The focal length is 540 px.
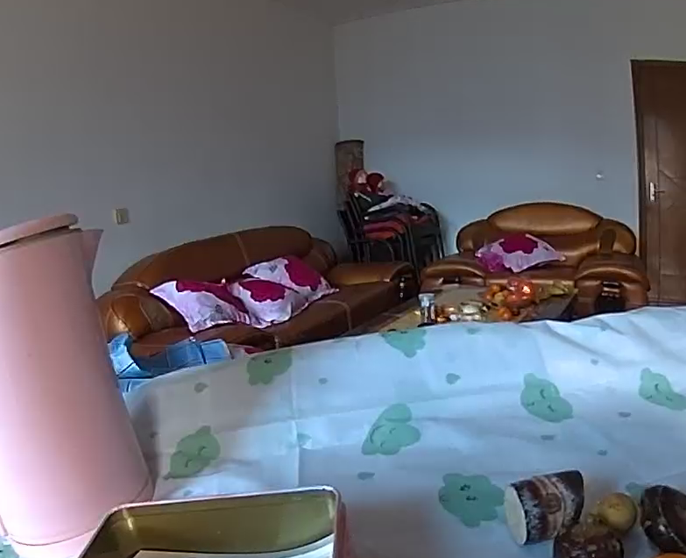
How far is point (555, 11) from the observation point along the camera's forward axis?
392.4 centimetres

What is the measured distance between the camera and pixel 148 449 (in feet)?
1.476

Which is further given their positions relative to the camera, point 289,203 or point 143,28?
point 289,203

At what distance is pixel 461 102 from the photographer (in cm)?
439.7

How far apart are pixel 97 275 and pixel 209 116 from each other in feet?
4.554

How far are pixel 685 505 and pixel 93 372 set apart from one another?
1.297ft

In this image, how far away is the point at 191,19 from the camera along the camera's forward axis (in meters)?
3.313

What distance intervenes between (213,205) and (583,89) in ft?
9.742

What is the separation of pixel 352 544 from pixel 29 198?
267.9 centimetres

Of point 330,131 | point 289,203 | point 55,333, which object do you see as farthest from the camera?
point 330,131

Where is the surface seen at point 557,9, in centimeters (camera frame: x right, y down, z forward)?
(163.1, -240.4, 390.7)

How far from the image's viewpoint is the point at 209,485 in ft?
1.269

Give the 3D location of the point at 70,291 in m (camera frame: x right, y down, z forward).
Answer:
(-0.191, -0.002, 0.343)

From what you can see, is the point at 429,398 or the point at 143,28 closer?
the point at 429,398

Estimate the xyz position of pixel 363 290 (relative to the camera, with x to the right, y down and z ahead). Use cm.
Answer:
(12.7, 7.6, 342.0)

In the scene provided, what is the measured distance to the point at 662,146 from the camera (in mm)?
3703

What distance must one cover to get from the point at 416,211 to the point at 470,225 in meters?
0.474

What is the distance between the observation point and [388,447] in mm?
419

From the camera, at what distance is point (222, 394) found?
48.1cm

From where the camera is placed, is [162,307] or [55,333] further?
[162,307]

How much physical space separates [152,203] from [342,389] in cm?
291.8

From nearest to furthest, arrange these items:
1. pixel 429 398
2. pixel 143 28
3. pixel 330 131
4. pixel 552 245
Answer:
pixel 429 398 < pixel 143 28 < pixel 552 245 < pixel 330 131

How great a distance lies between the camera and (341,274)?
12.378ft
